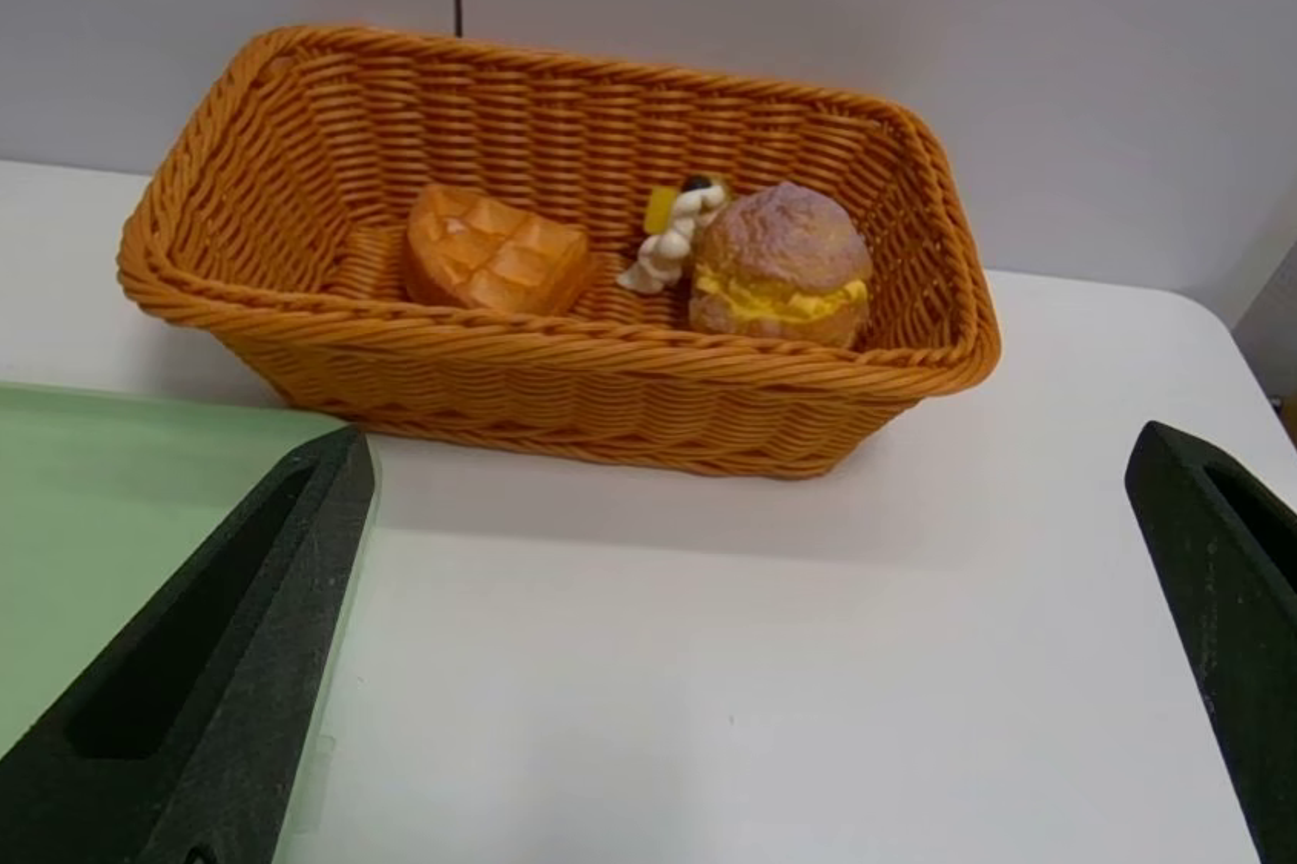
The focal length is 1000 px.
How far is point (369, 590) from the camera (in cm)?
34.9
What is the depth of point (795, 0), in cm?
43.4
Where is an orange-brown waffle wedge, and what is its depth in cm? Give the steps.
Pixel: (499, 260)
Opposite edges: (407, 241), (586, 259)
Size in pixels = √((586 - 407)² + (259 - 241)²) = 180 px
Physical size ≈ 7.3 cm
Depth = focal length × physical size / size in pixels = 1000 × 7.3 / 180 = 40.6 cm
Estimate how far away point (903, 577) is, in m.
0.385
